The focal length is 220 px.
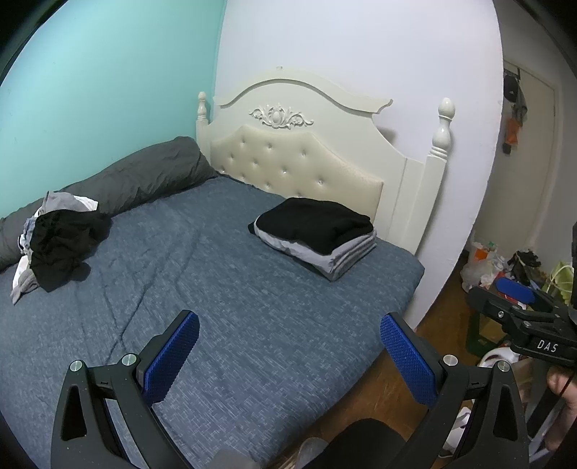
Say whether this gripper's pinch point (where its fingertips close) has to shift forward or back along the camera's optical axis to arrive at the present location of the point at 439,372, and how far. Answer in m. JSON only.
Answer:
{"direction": "back", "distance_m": 0.069}

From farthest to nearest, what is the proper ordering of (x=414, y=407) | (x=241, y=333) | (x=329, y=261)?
(x=414, y=407)
(x=329, y=261)
(x=241, y=333)

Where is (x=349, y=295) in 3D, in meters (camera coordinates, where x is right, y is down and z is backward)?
(0.159, 0.128, -0.567)

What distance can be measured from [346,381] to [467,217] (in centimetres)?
70.9

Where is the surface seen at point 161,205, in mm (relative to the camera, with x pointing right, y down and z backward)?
(-641, -209, -963)

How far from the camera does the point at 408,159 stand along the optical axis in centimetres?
63.0

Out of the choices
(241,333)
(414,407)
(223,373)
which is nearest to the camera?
(223,373)

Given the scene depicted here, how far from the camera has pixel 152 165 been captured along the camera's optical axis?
94.0 cm

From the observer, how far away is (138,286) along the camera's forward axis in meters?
0.53

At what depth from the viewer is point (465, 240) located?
0.66 m

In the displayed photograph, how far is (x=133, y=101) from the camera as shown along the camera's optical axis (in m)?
0.85

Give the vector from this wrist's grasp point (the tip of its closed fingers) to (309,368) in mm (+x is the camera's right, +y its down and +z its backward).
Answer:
(39, 207, -267)

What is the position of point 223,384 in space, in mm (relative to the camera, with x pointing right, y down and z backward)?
(-127, 262, -354)

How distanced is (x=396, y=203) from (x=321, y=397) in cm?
66.4

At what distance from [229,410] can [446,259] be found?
2.918 ft

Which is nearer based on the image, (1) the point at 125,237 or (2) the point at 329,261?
(2) the point at 329,261

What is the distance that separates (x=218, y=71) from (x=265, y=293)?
4.834 feet

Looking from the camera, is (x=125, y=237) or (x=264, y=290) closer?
(x=264, y=290)

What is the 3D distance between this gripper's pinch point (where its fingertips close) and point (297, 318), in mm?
398

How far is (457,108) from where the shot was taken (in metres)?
0.49

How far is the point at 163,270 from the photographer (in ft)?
2.02

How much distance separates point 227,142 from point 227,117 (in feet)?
0.50

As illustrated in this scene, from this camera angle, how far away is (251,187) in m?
1.14

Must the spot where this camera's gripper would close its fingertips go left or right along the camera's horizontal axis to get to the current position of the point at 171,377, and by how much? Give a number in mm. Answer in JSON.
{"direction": "left", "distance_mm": 54}

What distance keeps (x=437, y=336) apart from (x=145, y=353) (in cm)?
137.0

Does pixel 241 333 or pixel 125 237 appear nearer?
pixel 241 333

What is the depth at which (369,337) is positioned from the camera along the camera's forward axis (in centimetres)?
46.2
